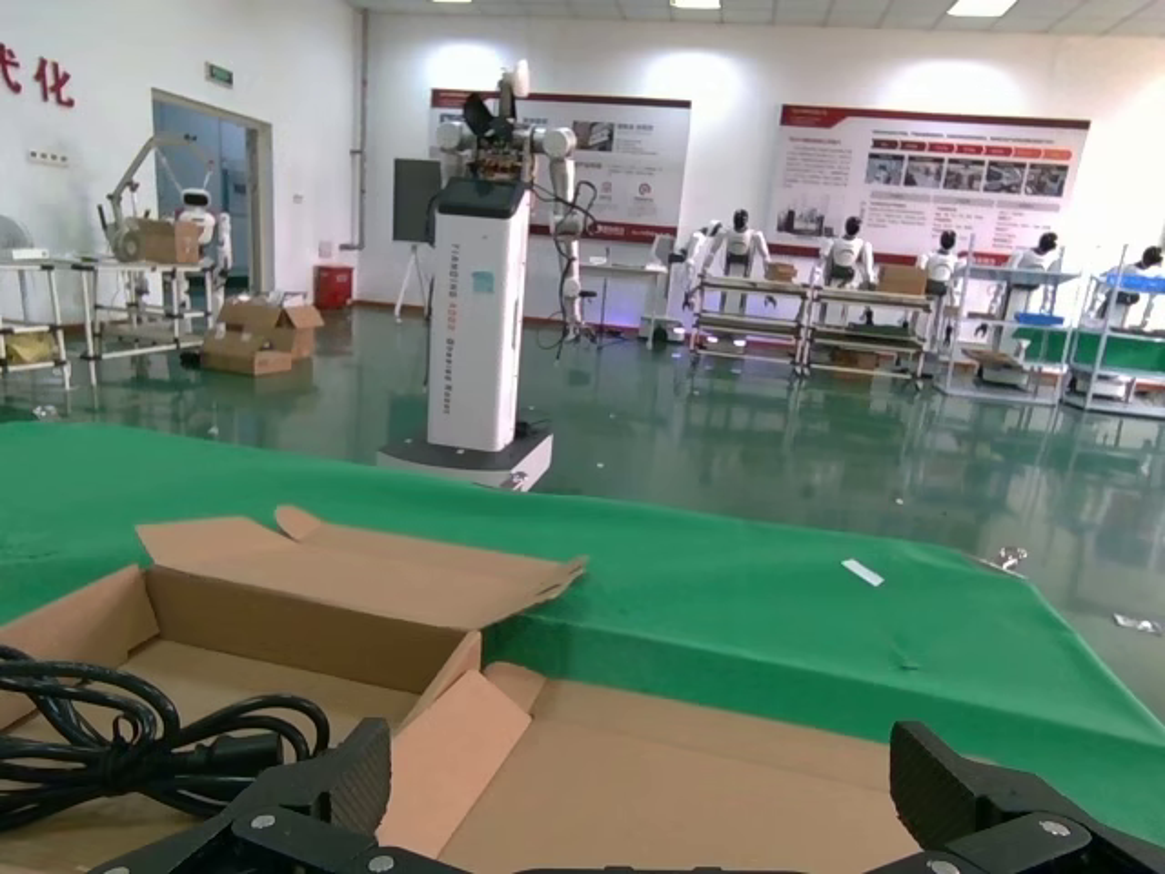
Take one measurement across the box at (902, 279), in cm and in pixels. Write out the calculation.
Actual size ≈ 33.4 cm
Edge pixels: (882, 278), (925, 282)
Size in pixels = √((925 - 882)² + (282 - 278)²) = 43 px
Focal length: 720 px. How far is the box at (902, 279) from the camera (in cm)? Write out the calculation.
Depth = focal length · actual size / size in pixels = 720 · 33.4 / 43 = 559.3 cm
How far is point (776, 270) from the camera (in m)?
6.076
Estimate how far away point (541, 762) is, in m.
0.396
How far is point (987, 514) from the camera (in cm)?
321.4
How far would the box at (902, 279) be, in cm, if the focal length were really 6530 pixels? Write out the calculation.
Depth = focal length · actual size / size in pixels = 6530 · 33.4 / 43 = 5072.1 cm
